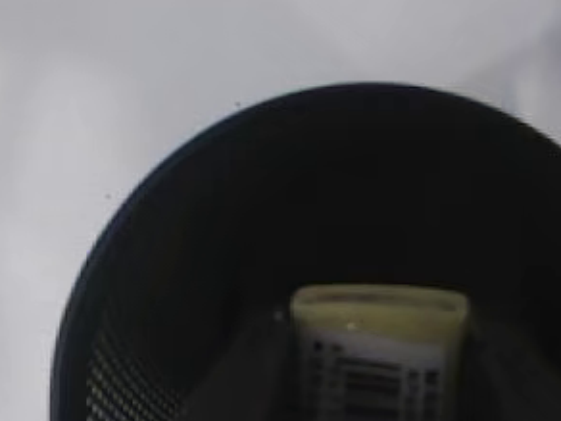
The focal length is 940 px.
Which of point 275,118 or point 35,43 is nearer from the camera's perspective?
point 275,118

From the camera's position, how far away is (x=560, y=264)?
0.423 ft

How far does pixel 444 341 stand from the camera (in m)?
0.108

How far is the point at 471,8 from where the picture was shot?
224mm

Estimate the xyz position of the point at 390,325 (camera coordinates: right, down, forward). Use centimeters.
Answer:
(1.3, 1.3, 10.8)

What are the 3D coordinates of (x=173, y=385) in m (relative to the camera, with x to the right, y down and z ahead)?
(-0.016, 0.027, 0.150)

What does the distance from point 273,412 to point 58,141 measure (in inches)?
6.23

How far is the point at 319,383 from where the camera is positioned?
11.0 cm

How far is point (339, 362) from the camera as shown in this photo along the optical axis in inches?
4.31

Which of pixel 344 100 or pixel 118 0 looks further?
pixel 118 0

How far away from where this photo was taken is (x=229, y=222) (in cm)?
14.0

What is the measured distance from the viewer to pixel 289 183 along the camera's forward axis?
13.8cm

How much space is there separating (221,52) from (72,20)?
0.125 feet

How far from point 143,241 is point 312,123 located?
0.028m

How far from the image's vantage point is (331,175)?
0.138 m

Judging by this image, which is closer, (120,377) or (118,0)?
(120,377)

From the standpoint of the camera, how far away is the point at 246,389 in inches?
3.80

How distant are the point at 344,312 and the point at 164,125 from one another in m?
0.134

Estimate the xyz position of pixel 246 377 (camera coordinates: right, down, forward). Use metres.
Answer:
(-0.003, 0.017, 0.099)

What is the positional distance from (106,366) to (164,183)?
0.028 metres
